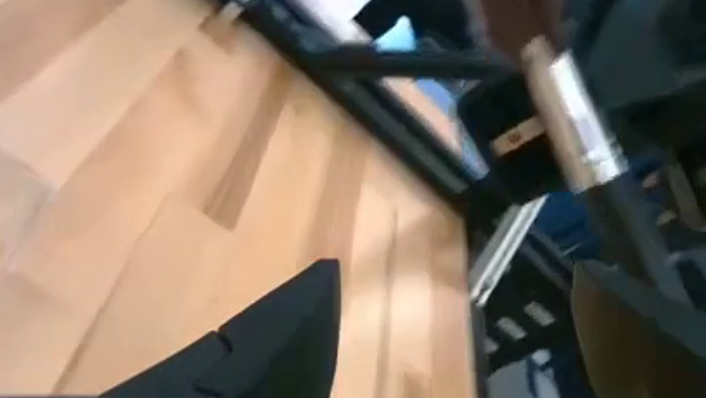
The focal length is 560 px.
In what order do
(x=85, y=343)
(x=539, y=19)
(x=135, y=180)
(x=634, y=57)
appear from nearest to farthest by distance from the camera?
(x=539, y=19) < (x=634, y=57) < (x=85, y=343) < (x=135, y=180)

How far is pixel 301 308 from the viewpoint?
84mm

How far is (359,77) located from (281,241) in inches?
8.46

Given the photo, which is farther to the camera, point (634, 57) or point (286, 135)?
point (286, 135)

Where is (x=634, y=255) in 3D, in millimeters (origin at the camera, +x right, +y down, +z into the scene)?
(77, 16, 147)

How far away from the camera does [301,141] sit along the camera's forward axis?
45.7 cm

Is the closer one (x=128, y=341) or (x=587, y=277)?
(x=587, y=277)

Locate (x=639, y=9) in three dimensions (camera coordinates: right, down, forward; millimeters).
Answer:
(90, -60, 167)

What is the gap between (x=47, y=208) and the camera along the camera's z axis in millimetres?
273

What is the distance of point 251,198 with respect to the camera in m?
0.38

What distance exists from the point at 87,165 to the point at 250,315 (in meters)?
0.25

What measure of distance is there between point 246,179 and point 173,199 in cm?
6.3

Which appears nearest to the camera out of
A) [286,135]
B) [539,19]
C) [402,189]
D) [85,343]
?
[539,19]

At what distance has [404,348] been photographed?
0.40m

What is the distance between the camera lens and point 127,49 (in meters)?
0.37

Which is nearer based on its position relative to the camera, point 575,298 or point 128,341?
point 575,298

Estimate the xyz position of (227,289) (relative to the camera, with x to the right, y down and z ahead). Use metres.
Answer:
(-0.068, 0.050, 0.320)

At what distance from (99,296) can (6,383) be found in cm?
5.2

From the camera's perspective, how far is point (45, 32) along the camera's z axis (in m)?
0.33

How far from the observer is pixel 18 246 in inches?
9.99

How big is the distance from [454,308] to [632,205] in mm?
350

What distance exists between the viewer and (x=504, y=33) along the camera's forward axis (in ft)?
0.49

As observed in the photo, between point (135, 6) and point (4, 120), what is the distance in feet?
0.49
